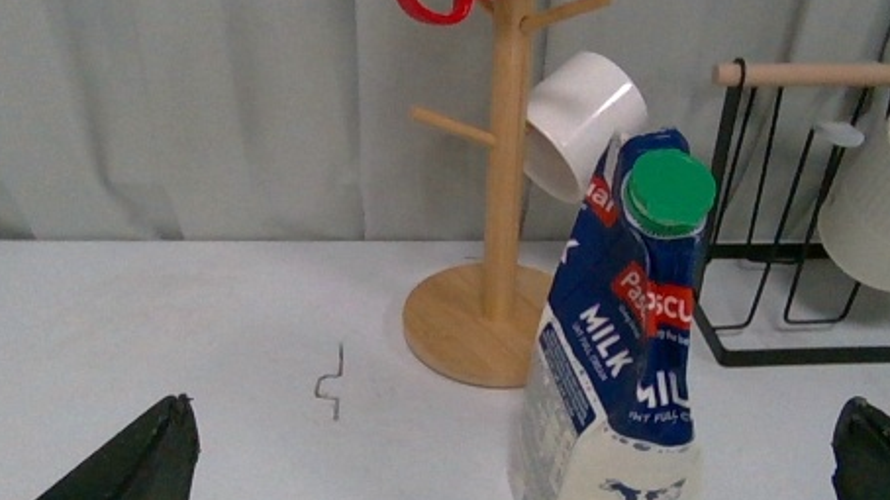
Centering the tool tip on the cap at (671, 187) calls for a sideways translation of 76 millimeters right.
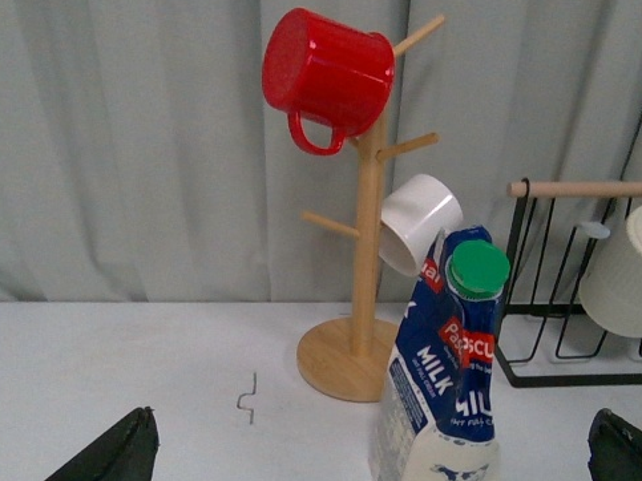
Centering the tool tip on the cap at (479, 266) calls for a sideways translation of 76 millimeters right.
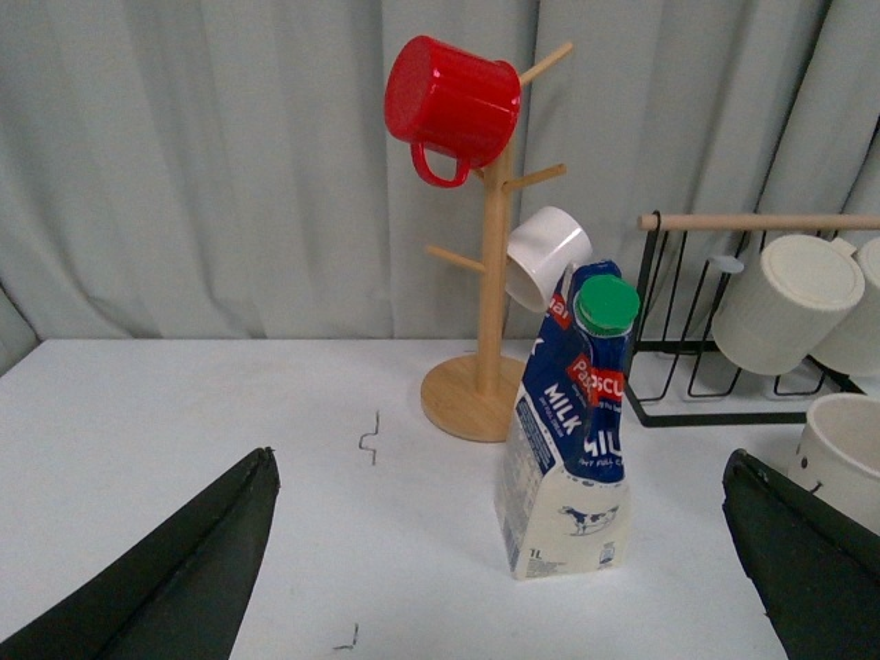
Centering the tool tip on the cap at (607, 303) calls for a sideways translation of 75 millimeters right.
